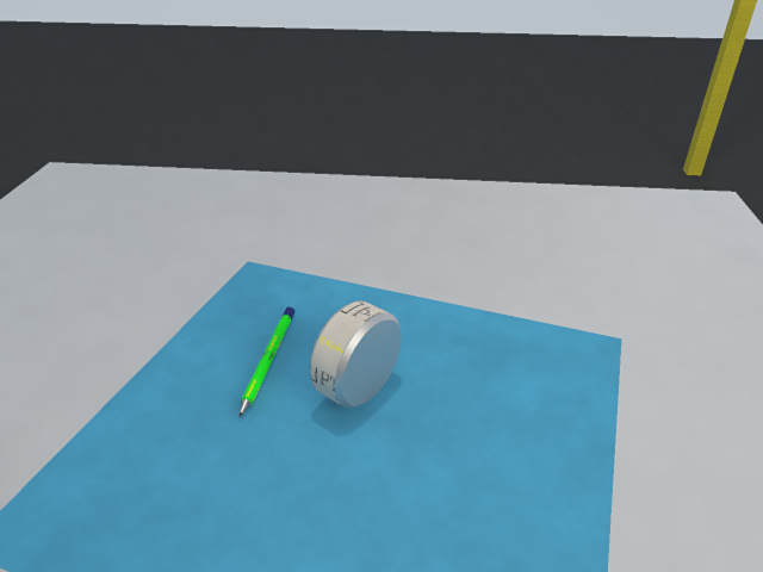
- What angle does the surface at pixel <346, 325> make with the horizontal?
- 19°
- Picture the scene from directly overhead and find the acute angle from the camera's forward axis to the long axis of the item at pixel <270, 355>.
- 9°
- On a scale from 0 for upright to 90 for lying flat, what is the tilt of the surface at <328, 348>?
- 40°
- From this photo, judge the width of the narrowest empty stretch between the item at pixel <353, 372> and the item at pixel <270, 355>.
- 56 mm
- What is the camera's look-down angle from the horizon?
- 35°
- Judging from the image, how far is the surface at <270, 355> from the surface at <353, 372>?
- 111 mm
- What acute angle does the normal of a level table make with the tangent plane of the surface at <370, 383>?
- 0°
